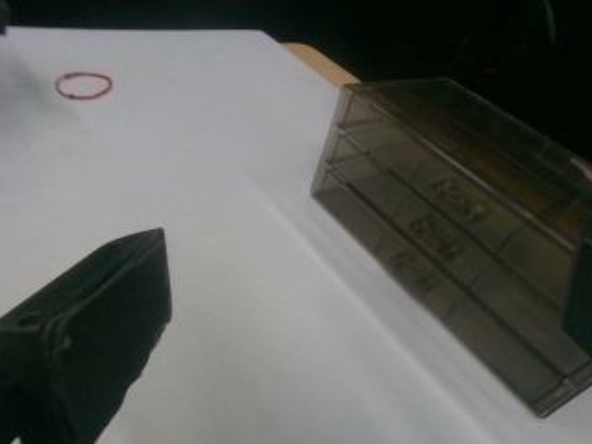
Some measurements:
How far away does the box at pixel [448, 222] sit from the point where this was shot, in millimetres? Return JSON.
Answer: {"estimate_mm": 253}
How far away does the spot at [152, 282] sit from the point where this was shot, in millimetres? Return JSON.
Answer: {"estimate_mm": 82}
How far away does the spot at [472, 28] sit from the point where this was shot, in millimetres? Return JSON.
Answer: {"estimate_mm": 1534}
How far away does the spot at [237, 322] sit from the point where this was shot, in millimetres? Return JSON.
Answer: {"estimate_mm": 248}
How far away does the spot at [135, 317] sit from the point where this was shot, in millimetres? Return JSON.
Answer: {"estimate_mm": 77}
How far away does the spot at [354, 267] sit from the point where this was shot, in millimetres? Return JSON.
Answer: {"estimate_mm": 300}
